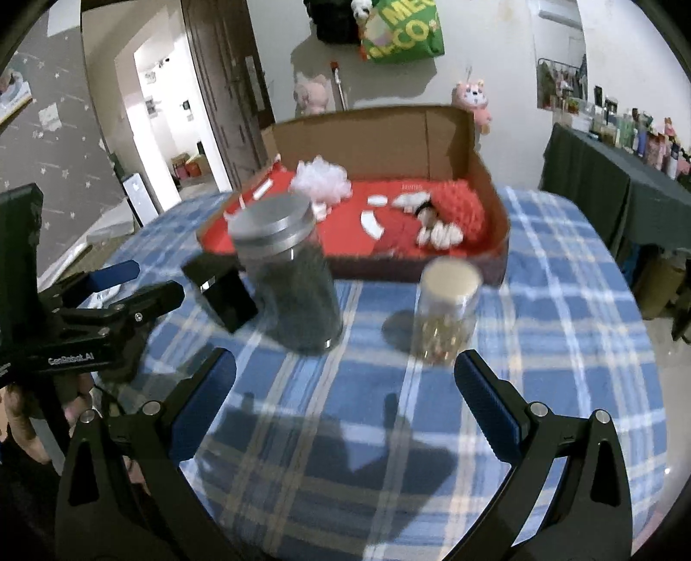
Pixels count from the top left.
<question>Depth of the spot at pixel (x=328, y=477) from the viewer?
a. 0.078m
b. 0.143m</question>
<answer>b.</answer>
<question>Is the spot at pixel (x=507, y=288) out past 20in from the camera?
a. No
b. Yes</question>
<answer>a.</answer>
